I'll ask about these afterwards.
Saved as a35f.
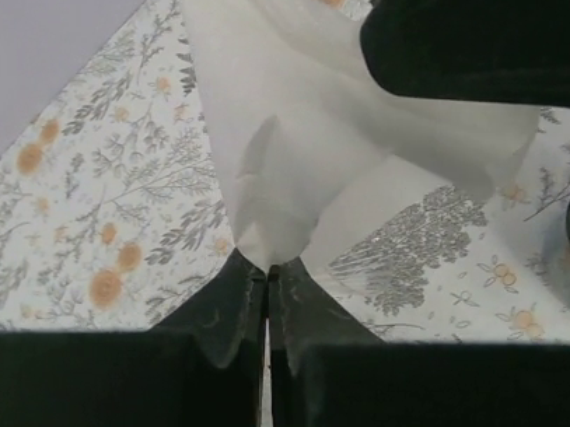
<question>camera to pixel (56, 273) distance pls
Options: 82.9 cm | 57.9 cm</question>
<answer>57.9 cm</answer>
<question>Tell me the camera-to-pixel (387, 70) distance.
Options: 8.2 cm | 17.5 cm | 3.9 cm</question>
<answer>8.2 cm</answer>
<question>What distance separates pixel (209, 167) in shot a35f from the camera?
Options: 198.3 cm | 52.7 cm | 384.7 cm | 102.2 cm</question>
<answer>52.7 cm</answer>
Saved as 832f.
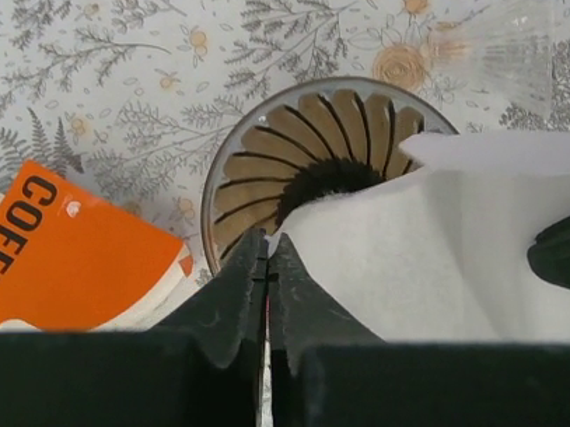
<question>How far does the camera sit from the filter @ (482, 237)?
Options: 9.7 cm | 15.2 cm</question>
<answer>15.2 cm</answer>
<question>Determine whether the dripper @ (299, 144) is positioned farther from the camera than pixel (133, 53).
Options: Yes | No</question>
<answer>No</answer>
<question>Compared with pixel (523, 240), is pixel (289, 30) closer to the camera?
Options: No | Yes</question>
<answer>No</answer>
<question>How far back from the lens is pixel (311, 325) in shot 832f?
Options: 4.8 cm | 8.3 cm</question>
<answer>8.3 cm</answer>
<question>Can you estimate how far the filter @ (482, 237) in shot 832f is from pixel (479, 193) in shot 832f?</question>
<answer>1.3 cm.</answer>
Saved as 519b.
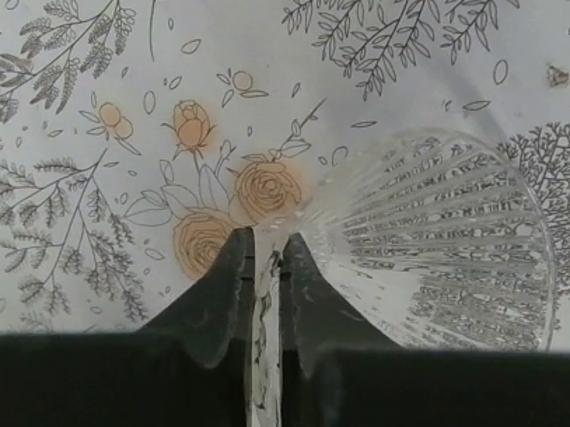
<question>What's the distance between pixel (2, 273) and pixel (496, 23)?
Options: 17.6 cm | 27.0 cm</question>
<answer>27.0 cm</answer>
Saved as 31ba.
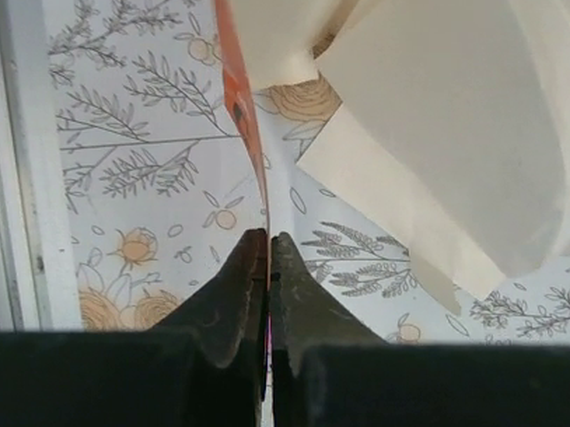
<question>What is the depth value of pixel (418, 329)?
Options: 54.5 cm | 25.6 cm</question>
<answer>25.6 cm</answer>
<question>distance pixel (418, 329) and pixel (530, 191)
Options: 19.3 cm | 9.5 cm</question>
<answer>9.5 cm</answer>
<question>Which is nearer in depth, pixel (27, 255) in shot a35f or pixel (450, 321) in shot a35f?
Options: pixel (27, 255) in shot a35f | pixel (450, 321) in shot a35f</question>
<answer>pixel (450, 321) in shot a35f</answer>
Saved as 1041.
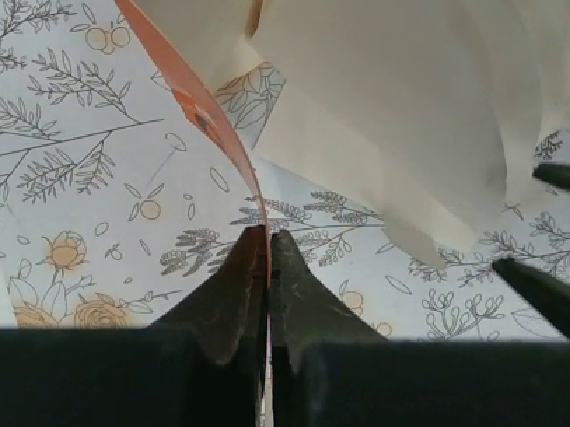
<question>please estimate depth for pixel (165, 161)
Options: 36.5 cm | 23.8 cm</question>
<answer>23.8 cm</answer>
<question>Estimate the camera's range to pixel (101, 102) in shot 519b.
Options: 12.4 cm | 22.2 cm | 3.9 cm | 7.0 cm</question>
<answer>22.2 cm</answer>
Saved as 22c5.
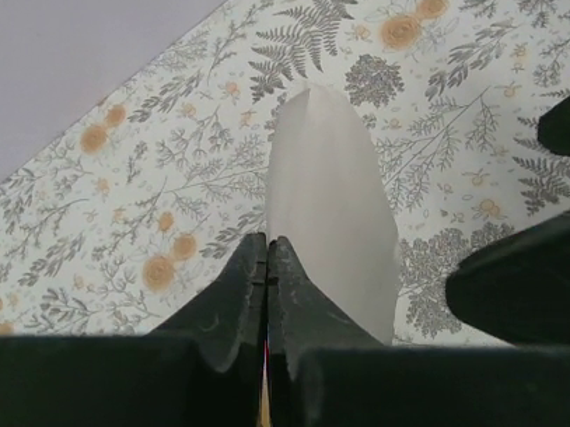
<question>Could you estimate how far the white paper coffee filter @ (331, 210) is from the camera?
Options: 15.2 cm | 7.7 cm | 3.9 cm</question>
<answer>15.2 cm</answer>
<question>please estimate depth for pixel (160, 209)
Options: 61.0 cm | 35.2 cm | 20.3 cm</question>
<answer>61.0 cm</answer>
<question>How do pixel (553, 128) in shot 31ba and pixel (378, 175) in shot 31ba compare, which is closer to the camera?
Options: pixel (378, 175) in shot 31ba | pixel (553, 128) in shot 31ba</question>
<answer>pixel (553, 128) in shot 31ba</answer>
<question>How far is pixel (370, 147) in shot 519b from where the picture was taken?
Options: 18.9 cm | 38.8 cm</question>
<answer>18.9 cm</answer>
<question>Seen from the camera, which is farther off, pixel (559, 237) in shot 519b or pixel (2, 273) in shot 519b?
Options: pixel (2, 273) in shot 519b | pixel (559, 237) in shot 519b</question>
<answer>pixel (2, 273) in shot 519b</answer>
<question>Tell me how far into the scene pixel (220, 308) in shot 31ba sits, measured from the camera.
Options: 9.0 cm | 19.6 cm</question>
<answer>9.0 cm</answer>
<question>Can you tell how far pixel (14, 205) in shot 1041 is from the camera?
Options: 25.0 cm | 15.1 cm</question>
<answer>25.0 cm</answer>
